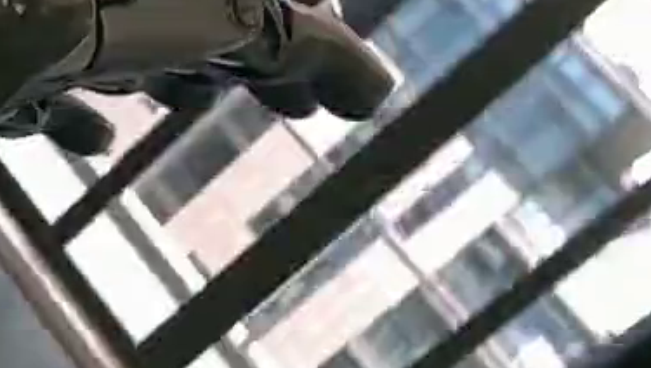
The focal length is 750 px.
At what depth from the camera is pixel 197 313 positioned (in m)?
2.29

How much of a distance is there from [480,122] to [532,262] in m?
0.43

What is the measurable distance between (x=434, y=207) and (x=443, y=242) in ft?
0.35

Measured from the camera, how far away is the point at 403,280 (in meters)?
2.27

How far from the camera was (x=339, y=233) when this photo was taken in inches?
90.55

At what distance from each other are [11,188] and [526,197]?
164.5cm

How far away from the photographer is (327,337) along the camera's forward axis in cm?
226.9

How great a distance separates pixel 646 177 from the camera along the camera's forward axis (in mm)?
2216

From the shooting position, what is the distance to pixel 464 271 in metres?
2.25

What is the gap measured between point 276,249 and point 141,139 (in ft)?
1.89

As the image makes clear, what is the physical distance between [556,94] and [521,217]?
36.4cm

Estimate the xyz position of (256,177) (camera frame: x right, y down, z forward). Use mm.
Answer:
(-226, -17, 2367)

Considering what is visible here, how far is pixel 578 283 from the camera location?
2.23 m

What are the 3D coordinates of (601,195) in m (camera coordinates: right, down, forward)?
(0.760, 0.041, 2.241)

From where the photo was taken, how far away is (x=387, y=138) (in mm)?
2310

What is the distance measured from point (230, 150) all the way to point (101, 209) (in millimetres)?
465

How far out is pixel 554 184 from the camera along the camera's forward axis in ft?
7.42

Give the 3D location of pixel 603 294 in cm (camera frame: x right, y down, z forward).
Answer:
(77.1, 31.9, 221.8)
